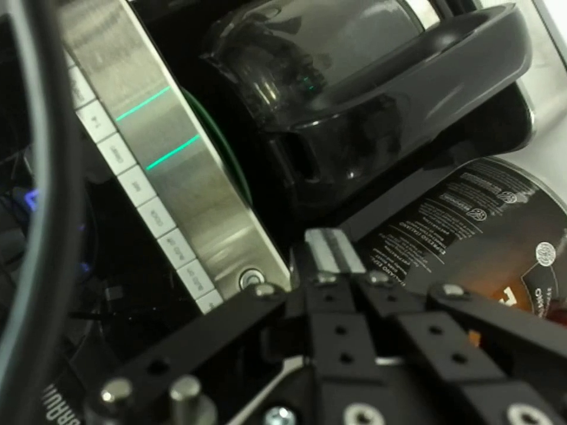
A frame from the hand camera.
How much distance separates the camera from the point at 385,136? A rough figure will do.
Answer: Approximately 194 millimetres.
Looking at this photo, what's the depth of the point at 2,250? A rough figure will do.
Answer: 171 millimetres.
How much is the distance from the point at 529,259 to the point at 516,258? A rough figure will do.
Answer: That's roughly 11 millimetres.
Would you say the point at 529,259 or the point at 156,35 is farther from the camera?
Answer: The more distant is the point at 529,259.
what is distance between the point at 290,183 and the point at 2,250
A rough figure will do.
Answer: 131 millimetres or so.
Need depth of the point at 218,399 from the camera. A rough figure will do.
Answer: Maybe 98 millimetres.
